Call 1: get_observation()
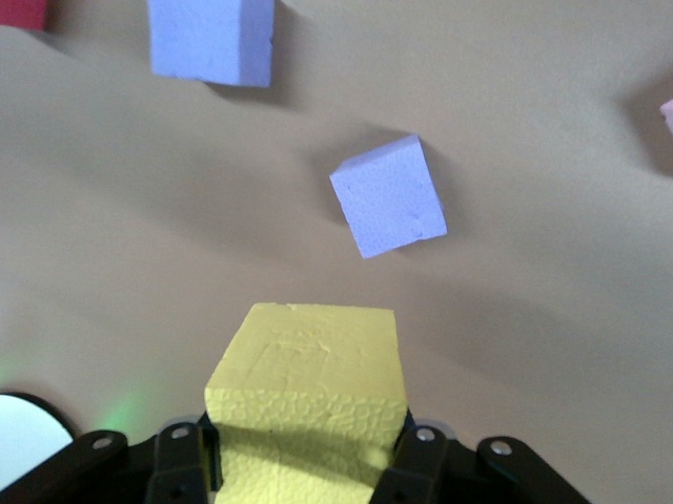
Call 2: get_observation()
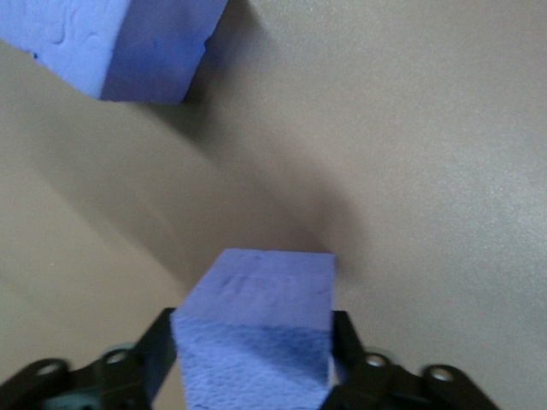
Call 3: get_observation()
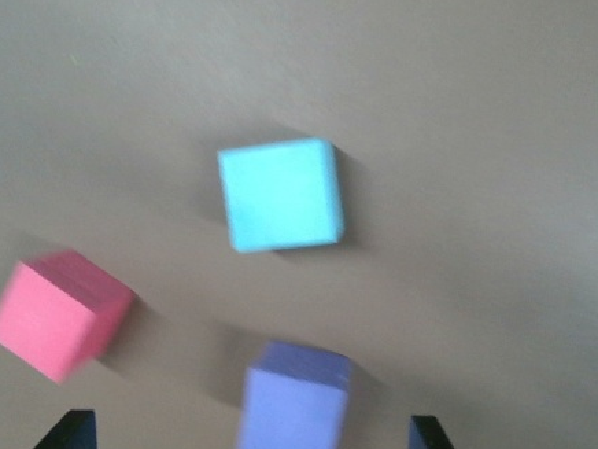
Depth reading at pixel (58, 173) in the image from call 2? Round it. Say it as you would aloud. Seven inches.
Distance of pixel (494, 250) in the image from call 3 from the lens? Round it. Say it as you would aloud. Fourteen inches.
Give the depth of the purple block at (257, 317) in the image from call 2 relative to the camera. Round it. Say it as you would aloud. Five inches.
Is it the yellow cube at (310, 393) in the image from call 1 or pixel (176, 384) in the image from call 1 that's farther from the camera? Pixel (176, 384) in the image from call 1.
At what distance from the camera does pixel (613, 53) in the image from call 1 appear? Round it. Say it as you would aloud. Ten inches.
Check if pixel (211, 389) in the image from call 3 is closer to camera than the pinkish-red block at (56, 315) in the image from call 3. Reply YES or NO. NO.
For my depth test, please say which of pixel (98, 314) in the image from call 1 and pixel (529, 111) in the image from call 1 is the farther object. Pixel (98, 314) in the image from call 1.
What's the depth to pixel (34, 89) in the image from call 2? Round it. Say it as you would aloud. Seven inches.
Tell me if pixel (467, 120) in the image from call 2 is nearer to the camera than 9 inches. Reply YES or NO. YES.
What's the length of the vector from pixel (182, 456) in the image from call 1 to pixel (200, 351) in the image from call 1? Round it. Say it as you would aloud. Thirteen inches.
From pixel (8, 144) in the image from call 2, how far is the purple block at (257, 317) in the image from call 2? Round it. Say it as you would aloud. Seven inches.
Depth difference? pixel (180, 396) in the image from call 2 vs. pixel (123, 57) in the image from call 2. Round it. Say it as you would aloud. Five inches.
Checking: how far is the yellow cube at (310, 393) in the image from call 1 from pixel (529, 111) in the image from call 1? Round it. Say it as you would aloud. Ten inches.
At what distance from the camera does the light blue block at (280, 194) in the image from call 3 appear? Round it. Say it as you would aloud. Twelve inches.
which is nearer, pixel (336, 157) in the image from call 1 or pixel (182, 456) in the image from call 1 Pixel (182, 456) in the image from call 1.
